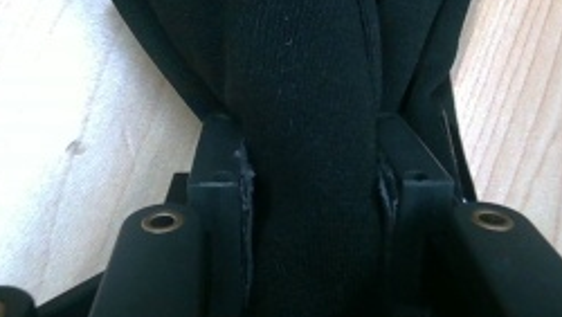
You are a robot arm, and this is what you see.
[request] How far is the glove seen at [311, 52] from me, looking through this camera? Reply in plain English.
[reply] Roughly 8.8 centimeters from the viewpoint.
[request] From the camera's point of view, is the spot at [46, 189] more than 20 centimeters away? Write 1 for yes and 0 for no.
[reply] 0
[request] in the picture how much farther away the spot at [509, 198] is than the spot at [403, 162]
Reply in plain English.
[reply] Roughly 4.5 centimeters farther from the camera.
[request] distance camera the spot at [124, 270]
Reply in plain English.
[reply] Approximately 6.5 centimeters.
